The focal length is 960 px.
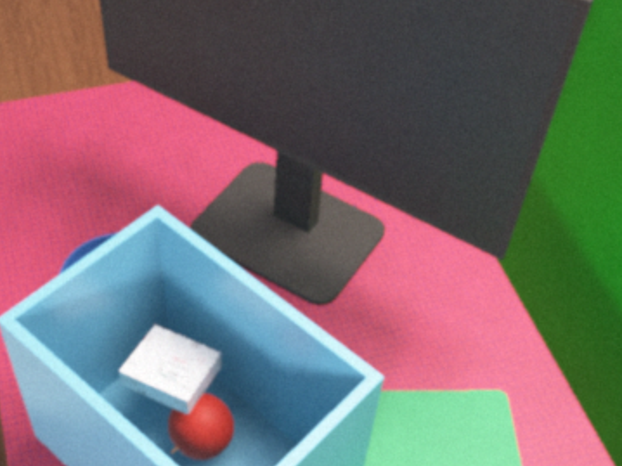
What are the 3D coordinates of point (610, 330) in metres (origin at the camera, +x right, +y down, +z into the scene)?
(0.457, 0.148, 1.451)

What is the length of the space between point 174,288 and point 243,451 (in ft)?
0.640

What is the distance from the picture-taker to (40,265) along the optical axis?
3.955 ft

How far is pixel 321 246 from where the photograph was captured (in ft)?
4.072

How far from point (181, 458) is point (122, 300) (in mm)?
186

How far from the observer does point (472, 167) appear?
100.6 cm

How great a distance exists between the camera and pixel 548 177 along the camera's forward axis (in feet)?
5.060

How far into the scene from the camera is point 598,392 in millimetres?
1522

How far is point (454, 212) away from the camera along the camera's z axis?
106.4cm

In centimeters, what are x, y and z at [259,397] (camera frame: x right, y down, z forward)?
(-5.8, 18.3, 105.9)

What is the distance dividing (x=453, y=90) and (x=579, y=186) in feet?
1.881

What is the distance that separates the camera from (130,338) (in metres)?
1.073

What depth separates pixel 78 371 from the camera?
40.36 inches

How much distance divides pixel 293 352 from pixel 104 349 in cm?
23.1
